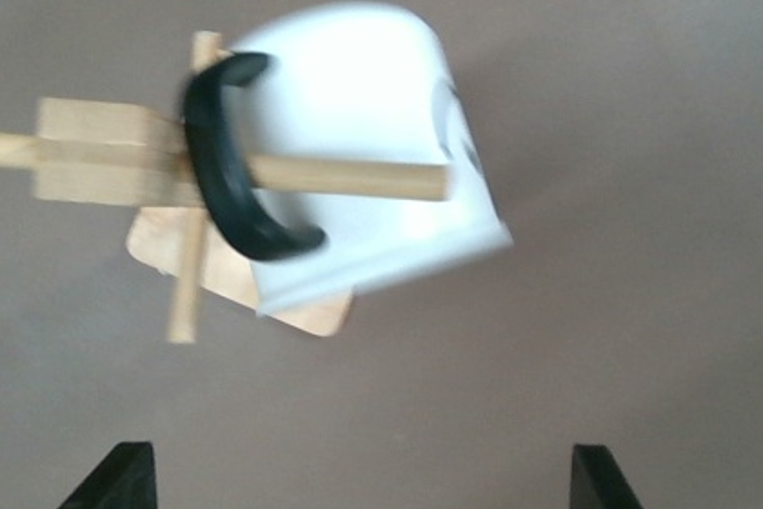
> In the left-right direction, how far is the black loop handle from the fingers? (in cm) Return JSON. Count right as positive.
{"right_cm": -3.5}
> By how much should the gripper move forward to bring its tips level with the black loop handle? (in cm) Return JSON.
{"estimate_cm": 3.1}
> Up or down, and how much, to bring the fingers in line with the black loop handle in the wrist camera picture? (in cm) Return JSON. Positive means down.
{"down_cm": -6.0}
